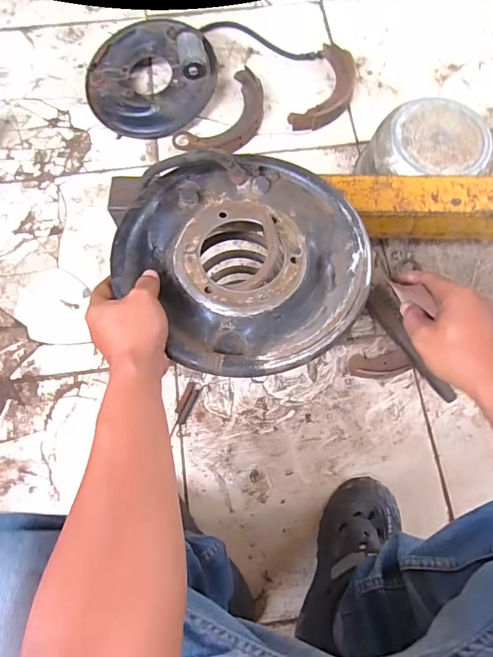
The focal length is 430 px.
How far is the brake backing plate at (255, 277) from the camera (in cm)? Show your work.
Edge pixels: (109, 262), (371, 262)
True size parallel to the image plane ≈ 27.8 cm
Size in the image = 371 − 109 = 262 px
Depth = focal length × true size / size in the image = 430 × 27.8 / 262 = 45.6 cm
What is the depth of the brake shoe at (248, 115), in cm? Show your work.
Edge pixels: (253, 72), (176, 149)
True size parallel to the image plane ≈ 21.8 cm
Size in the image = √((253 − 176)² + (149 − 72)²) = 109 px
Depth = focal length × true size / size in the image = 430 × 21.8 / 109 = 86.0 cm
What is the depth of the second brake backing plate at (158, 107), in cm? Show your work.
Edge pixels: (85, 78), (217, 78)
True size parallel to the image plane ≈ 26.5 cm
Size in the image = 217 − 85 = 132 px
Depth = focal length × true size / size in the image = 430 × 26.5 / 132 = 86.3 cm
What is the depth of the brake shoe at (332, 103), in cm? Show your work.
Edge pixels: (338, 46), (296, 131)
True size parallel to the image plane ≈ 19.8 cm
Size in the image = √((338 − 296)² + (131 − 46)²) = 95 px
Depth = focal length × true size / size in the image = 430 × 19.8 / 95 = 89.6 cm
